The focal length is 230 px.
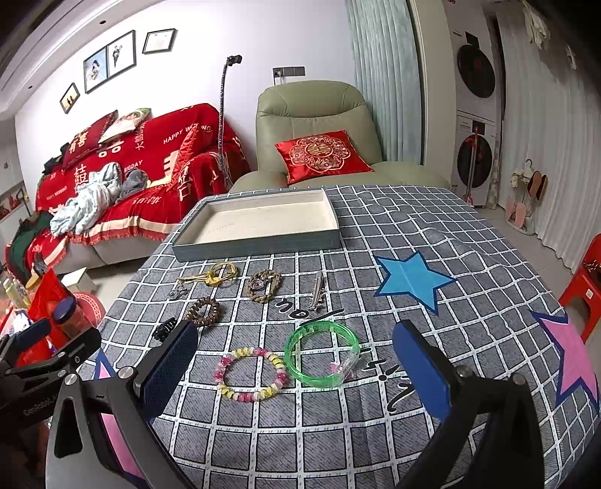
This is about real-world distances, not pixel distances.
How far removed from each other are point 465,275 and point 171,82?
7.296 feet

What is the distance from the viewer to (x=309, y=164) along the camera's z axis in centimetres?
102.5

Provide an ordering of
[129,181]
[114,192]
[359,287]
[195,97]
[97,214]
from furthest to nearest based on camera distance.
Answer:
[195,97] → [129,181] → [114,192] → [97,214] → [359,287]

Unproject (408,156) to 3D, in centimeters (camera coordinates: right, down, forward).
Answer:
(67.3, -59.3, 115.8)

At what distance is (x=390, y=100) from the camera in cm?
109.0

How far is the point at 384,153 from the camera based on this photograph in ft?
4.466

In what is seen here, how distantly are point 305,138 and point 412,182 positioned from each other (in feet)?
2.047

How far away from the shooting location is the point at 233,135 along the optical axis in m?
1.511

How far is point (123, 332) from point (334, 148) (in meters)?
1.147

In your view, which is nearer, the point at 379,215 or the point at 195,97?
the point at 379,215

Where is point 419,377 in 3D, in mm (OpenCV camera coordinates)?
(50, 48, 74)

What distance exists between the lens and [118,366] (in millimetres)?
204

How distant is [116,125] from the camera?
122.0 cm

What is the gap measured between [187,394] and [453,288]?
0.354 metres

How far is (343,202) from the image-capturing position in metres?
0.527

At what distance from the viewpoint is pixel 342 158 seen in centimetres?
103.9

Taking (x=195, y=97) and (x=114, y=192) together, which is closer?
(x=114, y=192)
